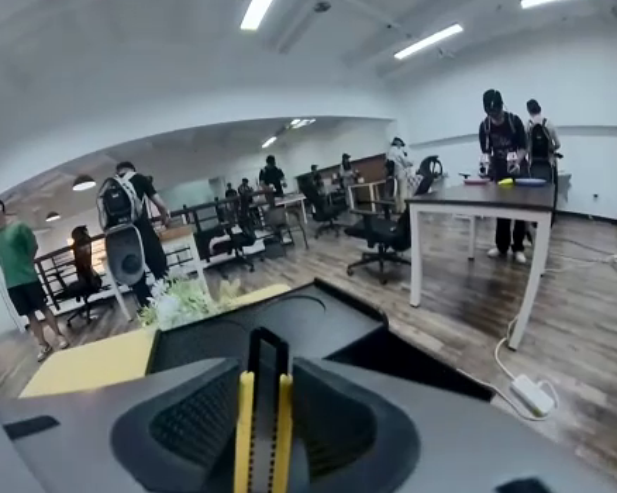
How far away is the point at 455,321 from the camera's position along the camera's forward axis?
1.237 meters

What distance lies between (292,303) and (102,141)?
3399mm

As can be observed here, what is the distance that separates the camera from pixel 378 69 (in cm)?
393.5

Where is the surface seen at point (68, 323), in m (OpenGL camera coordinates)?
(-2.820, -0.932, -1.450)

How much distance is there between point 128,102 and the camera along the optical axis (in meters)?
1.915

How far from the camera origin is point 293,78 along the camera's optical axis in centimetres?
313.3

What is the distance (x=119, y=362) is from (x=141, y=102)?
339.0 centimetres

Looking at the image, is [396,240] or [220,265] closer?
[396,240]

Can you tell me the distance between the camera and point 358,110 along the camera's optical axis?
3890mm

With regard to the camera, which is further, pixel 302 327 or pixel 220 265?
pixel 220 265

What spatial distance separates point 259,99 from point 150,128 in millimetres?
1711

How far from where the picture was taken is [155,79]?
204.3 centimetres

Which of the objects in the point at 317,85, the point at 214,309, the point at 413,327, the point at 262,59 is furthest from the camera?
the point at 317,85

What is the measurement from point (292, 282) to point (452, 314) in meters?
1.404

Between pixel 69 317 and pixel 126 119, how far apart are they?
284.3 cm

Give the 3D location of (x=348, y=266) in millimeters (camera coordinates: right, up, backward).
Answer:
(398, -199, -2120)

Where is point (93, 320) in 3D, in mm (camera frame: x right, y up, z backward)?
(-2487, -884, -1629)

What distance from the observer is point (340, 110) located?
3682mm

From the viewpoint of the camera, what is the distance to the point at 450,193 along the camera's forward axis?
4.132ft

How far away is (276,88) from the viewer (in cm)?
301.4

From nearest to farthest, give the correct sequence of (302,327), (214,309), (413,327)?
(302,327)
(214,309)
(413,327)

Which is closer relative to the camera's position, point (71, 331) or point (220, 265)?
point (71, 331)

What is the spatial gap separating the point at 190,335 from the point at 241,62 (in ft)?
12.983
